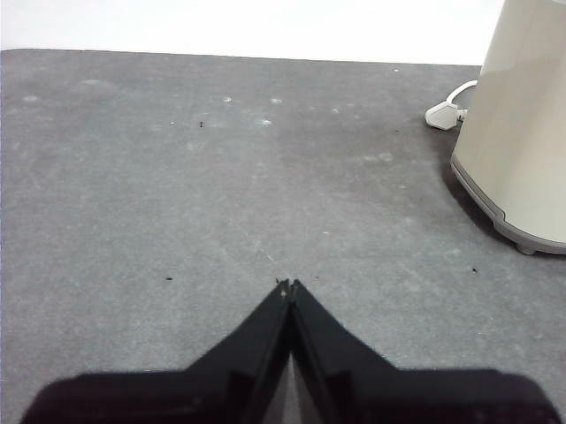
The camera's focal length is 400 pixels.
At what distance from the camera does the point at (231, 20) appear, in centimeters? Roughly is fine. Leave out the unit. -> 65
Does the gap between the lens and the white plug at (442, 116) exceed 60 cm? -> No.
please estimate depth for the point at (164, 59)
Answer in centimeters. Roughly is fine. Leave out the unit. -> 64
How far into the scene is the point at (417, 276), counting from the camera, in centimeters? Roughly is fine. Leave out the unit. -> 29
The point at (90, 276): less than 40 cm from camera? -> Yes.
